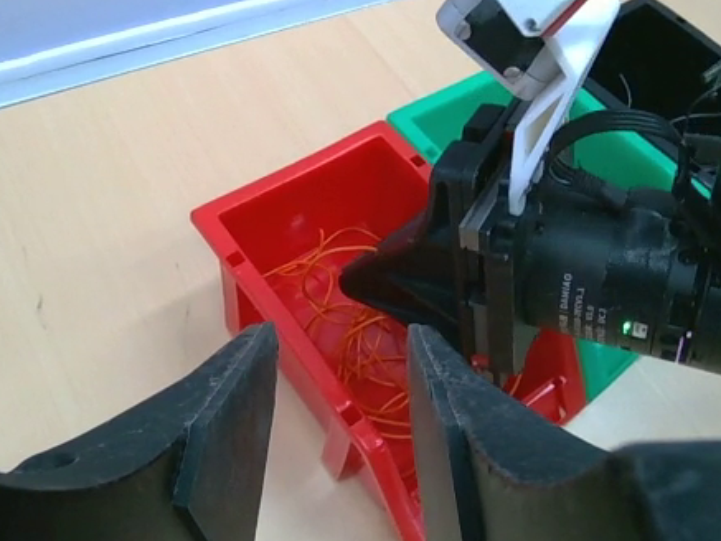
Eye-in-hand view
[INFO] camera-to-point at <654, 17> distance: 44 cm.
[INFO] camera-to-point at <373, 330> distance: 36 cm.
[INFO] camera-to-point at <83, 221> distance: 39 cm.
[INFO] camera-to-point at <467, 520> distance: 6 cm.
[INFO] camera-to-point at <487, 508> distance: 5 cm.
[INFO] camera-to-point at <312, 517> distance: 31 cm.
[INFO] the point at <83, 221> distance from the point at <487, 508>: 38 cm.
